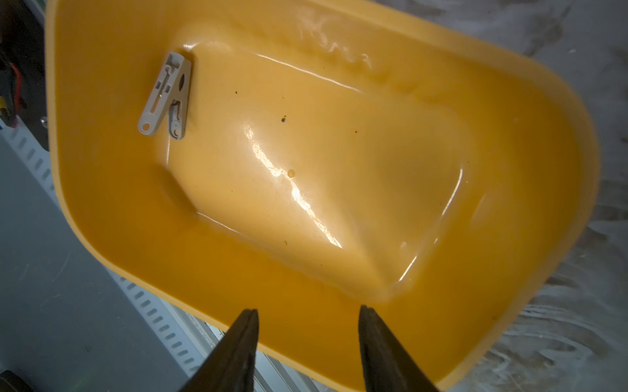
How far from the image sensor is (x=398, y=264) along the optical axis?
0.539 ft

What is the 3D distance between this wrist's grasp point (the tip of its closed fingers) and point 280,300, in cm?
7.1

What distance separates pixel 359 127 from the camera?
0.478 ft

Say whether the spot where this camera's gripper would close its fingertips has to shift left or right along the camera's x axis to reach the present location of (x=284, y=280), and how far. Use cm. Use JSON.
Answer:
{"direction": "left", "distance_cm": 2.1}

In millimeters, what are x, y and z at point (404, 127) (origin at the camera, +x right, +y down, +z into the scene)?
(60, -40, 140)

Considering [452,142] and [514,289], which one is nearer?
[514,289]

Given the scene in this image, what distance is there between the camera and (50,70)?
10.6cm

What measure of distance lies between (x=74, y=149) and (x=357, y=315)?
0.206 m

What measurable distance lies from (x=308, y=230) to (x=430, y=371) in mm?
107

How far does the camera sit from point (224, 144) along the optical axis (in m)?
0.169

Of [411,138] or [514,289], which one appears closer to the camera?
[514,289]

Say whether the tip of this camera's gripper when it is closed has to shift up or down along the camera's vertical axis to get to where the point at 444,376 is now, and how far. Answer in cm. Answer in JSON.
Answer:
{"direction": "down", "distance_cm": 3.6}

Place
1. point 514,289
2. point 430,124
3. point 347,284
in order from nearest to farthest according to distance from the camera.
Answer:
point 514,289 → point 430,124 → point 347,284

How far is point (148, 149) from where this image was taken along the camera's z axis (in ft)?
0.539

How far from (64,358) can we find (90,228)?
0.318m

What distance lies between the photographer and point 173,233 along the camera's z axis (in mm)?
170

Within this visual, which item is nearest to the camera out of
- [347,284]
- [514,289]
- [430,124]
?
[514,289]

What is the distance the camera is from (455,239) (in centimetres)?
14.4

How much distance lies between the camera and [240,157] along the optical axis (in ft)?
0.554

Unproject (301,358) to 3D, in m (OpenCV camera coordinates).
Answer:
(-0.005, 0.093, 0.134)

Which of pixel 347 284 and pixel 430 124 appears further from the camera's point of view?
pixel 347 284

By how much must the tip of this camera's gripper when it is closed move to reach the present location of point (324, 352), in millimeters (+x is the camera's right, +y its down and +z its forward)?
(9, 43, 44)

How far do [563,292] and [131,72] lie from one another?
309mm

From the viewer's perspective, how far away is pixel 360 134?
147mm

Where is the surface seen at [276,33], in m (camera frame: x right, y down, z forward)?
(-0.020, -0.093, 0.136)

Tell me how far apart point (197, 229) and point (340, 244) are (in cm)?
11.8

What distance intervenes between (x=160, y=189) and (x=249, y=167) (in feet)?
0.242
